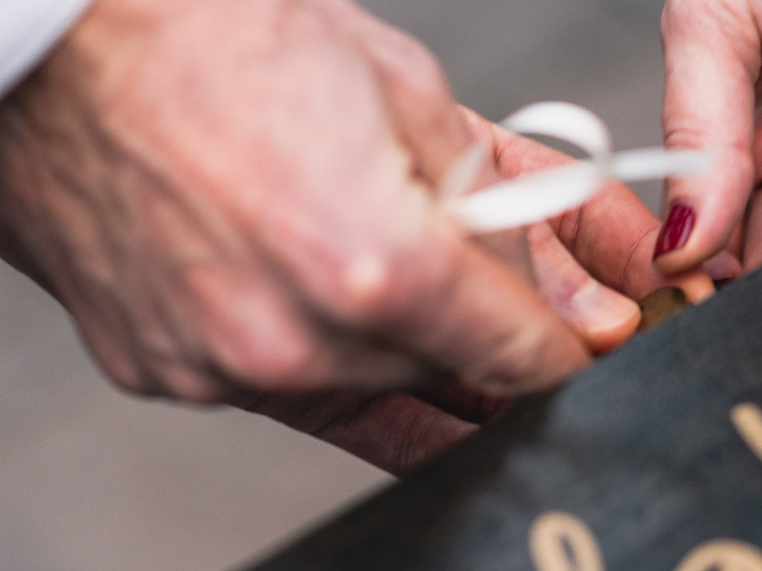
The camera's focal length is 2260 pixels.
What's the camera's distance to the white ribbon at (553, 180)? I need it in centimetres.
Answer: about 44.6 cm
